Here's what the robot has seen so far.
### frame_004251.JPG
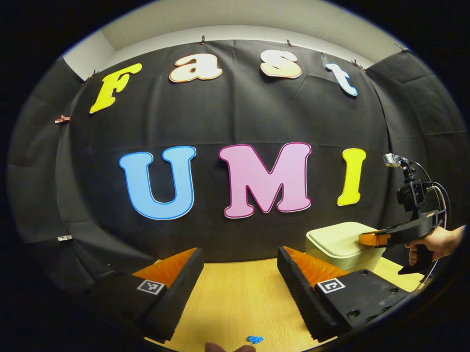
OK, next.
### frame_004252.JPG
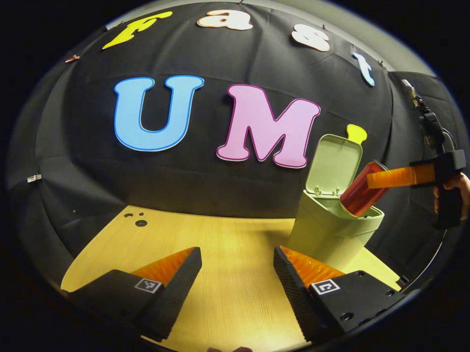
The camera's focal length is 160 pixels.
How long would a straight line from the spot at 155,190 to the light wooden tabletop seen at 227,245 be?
about 36.6 centimetres
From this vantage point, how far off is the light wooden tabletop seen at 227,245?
about 50.9 centimetres
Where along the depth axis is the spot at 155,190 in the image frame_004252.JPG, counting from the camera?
about 56.9 centimetres
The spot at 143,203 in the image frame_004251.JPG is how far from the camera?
about 54.5 centimetres
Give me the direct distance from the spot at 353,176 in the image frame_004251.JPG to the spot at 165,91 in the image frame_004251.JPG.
about 96.4 centimetres
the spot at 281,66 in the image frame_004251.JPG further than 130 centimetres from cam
no
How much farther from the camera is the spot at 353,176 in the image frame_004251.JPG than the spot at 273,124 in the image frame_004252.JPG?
9.3 centimetres
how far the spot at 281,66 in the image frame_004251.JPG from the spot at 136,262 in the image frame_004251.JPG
about 133.7 centimetres
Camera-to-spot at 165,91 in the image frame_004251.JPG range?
about 55.0 centimetres
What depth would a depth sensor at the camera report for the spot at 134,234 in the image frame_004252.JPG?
about 45.9 centimetres
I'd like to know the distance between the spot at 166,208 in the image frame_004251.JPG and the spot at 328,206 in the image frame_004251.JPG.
about 67.7 centimetres
